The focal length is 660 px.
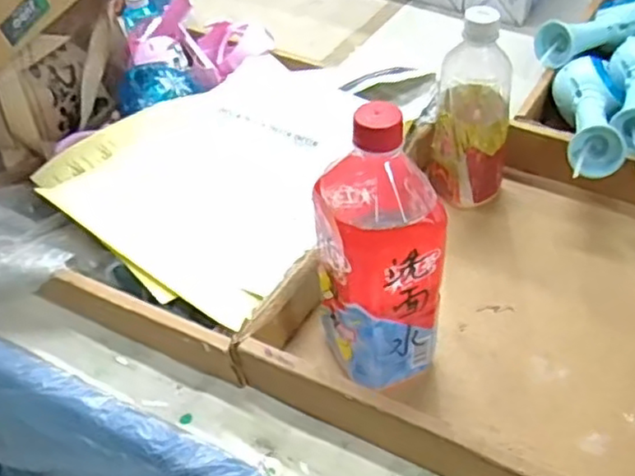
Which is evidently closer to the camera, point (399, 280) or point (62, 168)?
point (399, 280)

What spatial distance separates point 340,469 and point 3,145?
1.426ft

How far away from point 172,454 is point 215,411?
0.059m

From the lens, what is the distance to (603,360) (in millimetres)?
512

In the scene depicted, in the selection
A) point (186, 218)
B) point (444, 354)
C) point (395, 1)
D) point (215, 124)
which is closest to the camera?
point (444, 354)

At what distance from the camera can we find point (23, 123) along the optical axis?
63.5 cm

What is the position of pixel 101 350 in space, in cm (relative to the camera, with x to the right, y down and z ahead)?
(-17.6, 9.4, 56.3)

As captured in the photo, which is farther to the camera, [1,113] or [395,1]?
[395,1]

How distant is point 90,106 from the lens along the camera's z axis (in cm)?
71.0

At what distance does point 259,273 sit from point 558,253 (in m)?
0.278

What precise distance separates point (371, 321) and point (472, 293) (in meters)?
0.162

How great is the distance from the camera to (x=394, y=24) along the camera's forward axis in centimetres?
92.7

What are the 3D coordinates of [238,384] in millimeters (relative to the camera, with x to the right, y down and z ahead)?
(-61, 116, 522)

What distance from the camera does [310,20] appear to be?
0.926 meters

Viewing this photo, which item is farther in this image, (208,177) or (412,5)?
(412,5)

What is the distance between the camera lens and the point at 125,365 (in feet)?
1.815

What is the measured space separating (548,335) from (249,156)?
0.327 m

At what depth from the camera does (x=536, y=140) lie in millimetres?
668

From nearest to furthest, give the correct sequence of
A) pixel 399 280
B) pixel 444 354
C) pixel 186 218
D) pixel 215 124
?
pixel 399 280, pixel 444 354, pixel 186 218, pixel 215 124

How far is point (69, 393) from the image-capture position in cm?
49.9

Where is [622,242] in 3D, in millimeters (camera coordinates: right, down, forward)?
(289, 3, 596)

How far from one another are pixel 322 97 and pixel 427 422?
393 millimetres

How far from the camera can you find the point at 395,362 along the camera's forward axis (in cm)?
48.1
